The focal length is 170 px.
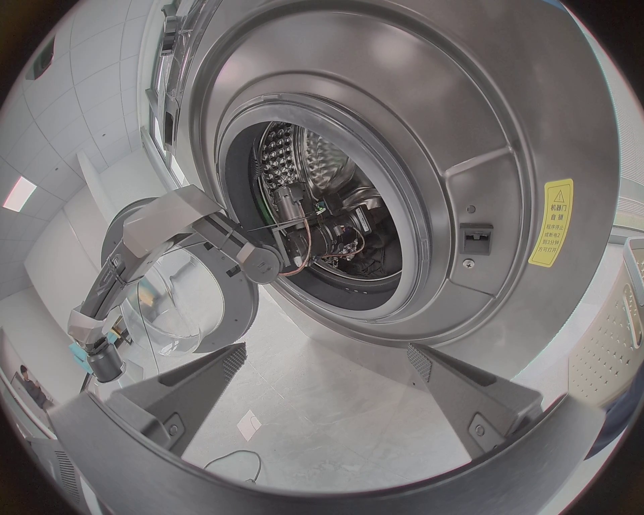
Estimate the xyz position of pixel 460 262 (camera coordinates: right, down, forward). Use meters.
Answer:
(0.101, 0.004, 0.108)

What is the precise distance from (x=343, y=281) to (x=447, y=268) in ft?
0.769

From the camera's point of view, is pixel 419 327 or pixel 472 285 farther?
pixel 419 327

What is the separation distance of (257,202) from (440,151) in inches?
12.65

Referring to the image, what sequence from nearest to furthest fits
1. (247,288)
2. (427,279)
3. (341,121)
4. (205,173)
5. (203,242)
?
(341,121) < (427,279) < (205,173) < (203,242) < (247,288)

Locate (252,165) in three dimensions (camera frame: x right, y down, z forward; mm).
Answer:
(-115, -151, 256)

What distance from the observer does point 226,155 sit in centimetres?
18.3

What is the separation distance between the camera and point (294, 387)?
0.497m

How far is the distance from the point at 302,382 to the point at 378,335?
1.323ft

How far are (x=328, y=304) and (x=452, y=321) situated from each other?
0.203 m

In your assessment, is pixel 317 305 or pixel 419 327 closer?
pixel 419 327

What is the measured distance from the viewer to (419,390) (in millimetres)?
346

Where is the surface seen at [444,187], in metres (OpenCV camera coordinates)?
(0.073, -0.042, 0.087)

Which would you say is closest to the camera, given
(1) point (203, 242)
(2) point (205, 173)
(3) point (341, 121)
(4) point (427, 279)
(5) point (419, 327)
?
(3) point (341, 121)

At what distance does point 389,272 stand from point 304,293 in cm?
16.6

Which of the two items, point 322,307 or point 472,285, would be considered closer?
point 472,285

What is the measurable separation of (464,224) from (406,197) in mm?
42

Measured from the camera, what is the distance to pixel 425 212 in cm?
10.4

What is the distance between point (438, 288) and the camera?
13.6 centimetres

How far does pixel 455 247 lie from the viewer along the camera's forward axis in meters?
0.104

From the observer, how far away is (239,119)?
0.431 ft

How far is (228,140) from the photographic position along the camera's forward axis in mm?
161

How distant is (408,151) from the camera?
8.7 cm
